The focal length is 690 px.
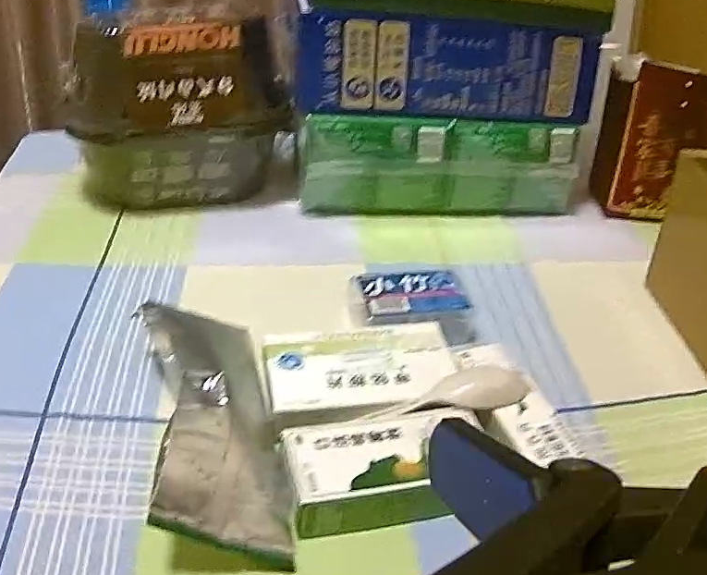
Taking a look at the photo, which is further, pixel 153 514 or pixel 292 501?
pixel 292 501

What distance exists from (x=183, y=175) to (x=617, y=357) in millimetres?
392

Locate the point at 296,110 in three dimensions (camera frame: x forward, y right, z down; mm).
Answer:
(576, -46, -151)

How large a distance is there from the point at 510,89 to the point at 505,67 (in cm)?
2.1

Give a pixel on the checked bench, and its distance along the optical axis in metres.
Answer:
(615,315), 0.534 metres

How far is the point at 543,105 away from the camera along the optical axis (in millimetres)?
595

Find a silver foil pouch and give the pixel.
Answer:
(213,454)

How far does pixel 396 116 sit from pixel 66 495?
0.405 metres

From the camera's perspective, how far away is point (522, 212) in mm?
648

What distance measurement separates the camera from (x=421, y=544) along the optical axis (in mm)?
351

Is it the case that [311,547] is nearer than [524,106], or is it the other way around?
[311,547]

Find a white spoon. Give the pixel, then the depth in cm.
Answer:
[471,388], 40.5 cm

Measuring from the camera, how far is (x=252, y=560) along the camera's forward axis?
330 millimetres

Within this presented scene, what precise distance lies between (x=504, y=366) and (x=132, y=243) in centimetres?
32.1

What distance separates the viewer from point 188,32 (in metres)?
0.521

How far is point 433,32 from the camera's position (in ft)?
1.788

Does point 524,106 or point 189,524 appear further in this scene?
point 524,106

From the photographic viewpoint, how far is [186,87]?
21.13 inches

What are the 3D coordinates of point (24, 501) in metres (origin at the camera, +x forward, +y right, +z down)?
(0.337, -0.176, 0.122)

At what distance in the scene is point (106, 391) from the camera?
41.8 cm
